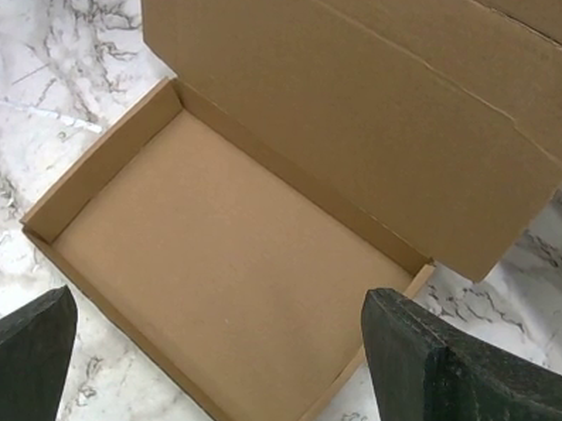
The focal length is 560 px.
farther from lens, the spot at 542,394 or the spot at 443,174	spot at 443,174
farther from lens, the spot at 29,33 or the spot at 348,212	spot at 29,33
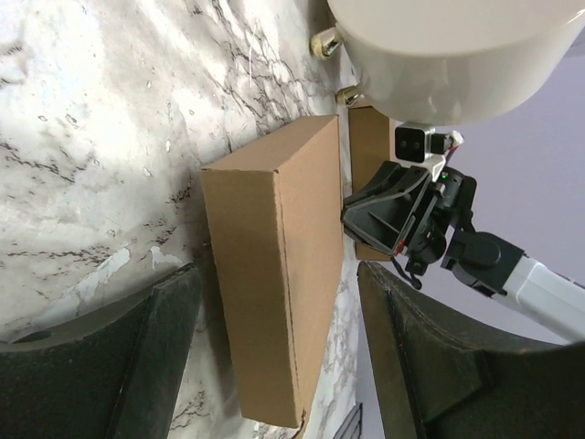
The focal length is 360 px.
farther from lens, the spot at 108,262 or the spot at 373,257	spot at 373,257
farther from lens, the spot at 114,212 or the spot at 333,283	spot at 333,283
